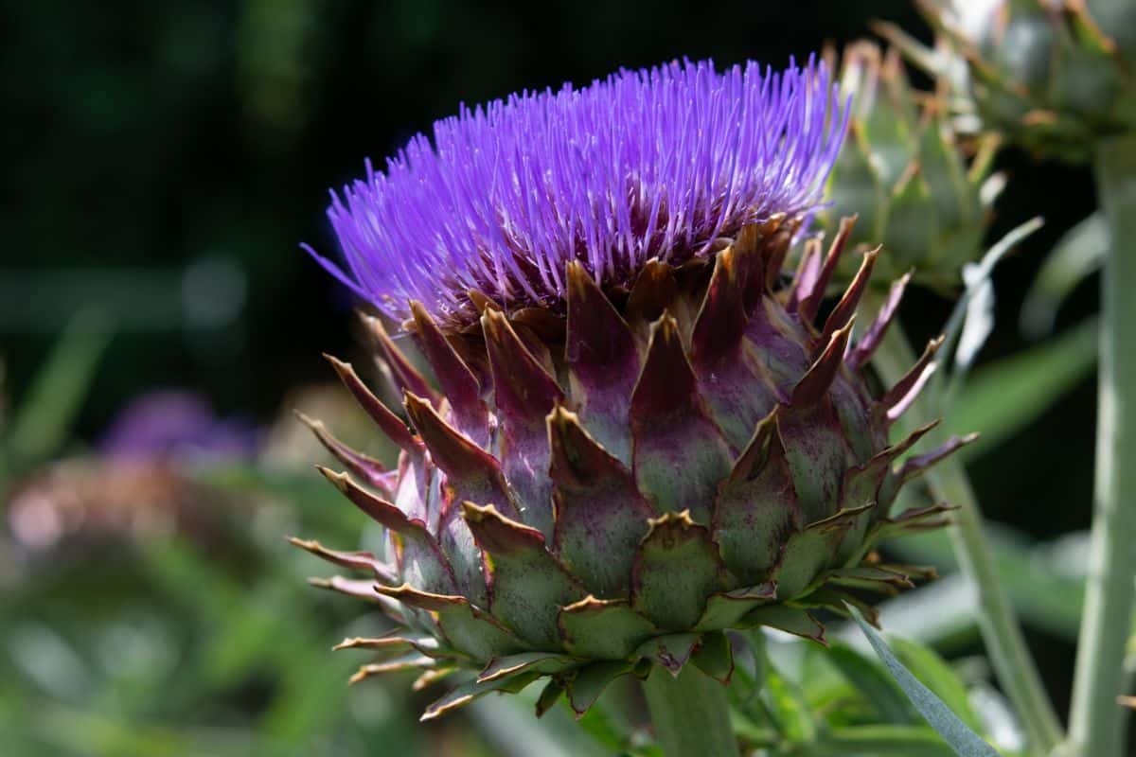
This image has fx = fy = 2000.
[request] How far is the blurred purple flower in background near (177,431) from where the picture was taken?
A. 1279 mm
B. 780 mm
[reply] B
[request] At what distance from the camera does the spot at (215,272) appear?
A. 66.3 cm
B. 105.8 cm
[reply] B
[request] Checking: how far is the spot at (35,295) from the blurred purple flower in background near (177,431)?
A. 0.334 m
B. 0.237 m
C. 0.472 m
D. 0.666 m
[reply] A
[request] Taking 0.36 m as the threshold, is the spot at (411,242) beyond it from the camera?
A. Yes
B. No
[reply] B
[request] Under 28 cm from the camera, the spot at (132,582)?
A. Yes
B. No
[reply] B
